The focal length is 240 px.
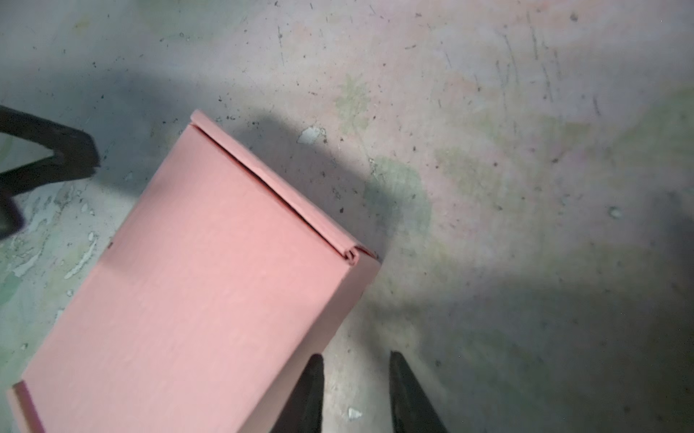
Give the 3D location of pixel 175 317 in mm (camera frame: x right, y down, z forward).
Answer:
(-72, 35, 100)

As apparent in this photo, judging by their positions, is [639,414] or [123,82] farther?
[123,82]

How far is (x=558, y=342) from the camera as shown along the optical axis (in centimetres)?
9.7

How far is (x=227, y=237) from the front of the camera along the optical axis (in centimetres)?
9.9

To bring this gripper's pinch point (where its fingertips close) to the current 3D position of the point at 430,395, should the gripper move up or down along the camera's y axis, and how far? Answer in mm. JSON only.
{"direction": "down", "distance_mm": 18}

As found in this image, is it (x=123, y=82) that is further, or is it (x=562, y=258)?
(x=123, y=82)

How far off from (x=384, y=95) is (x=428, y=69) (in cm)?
2.6

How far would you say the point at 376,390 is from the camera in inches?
4.42

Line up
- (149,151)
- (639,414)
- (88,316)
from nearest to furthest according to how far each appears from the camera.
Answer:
(639,414) → (88,316) → (149,151)

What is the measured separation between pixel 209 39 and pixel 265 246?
0.592ft

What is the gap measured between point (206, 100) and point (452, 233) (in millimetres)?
183

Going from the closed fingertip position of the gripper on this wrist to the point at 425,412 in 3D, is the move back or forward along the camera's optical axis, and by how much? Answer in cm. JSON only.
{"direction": "back", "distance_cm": 2.8}

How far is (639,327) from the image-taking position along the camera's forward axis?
9.1 cm

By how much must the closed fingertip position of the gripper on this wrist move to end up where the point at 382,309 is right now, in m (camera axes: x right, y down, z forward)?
(0.015, -0.013, 0.023)

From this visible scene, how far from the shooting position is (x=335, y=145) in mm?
139

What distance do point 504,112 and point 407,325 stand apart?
0.105 m

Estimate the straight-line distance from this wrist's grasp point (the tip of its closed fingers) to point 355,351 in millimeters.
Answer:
24

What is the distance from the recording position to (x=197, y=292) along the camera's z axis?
9.8cm

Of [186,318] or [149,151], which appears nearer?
[186,318]

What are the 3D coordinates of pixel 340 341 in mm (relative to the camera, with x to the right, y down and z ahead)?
(-6, 53, 120)

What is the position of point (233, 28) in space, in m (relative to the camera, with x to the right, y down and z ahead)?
(-0.086, -0.134, 0.177)

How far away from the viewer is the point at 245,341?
0.088m

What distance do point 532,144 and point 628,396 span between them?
0.321ft

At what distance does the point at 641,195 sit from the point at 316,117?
0.152 meters

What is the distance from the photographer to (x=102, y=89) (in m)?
0.209

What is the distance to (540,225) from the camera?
0.105 m

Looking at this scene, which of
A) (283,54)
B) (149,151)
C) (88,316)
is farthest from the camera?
(149,151)
